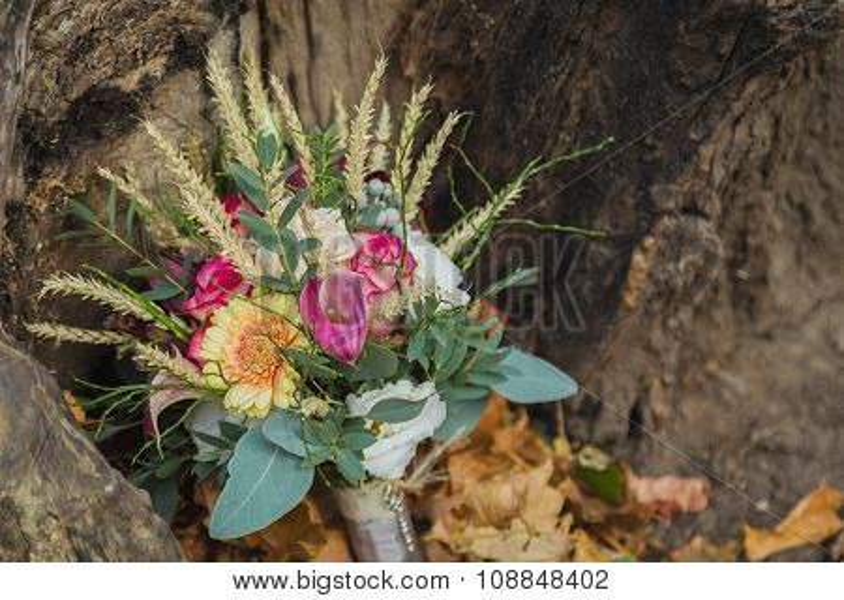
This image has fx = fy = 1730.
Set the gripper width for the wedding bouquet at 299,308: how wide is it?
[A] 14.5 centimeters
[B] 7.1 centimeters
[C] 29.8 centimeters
C
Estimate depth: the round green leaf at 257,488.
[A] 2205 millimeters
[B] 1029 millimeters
B
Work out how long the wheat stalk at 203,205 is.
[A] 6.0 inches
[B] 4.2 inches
B
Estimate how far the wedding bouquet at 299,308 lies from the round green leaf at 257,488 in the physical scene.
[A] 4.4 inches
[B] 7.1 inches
A
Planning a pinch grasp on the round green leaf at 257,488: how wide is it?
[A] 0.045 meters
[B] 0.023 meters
A
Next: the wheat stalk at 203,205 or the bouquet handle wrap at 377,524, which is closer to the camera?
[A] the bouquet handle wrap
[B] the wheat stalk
B
